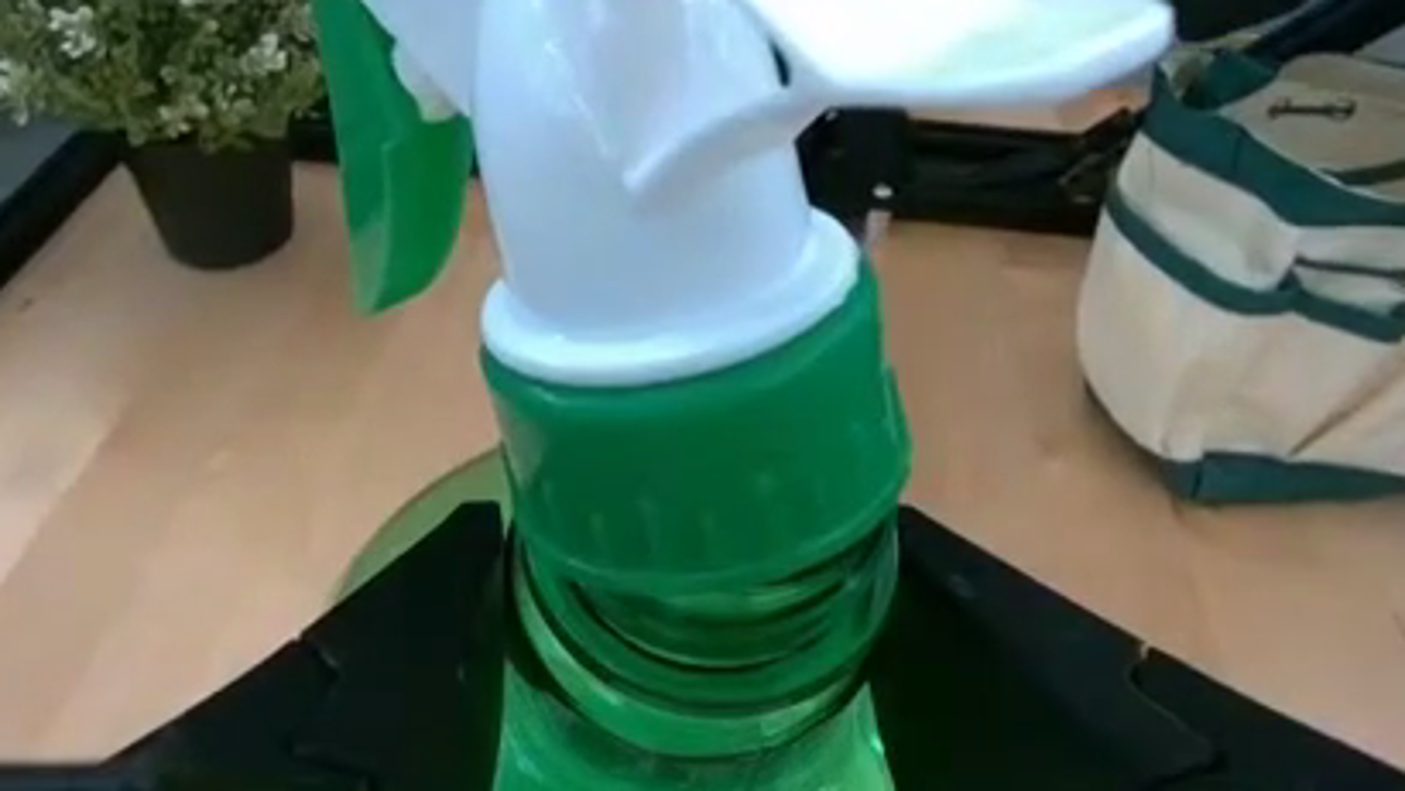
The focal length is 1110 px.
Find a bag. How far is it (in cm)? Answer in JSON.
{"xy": [1372, 299], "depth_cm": 35.9}
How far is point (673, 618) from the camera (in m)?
0.084
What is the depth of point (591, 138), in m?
0.075
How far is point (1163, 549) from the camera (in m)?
0.419
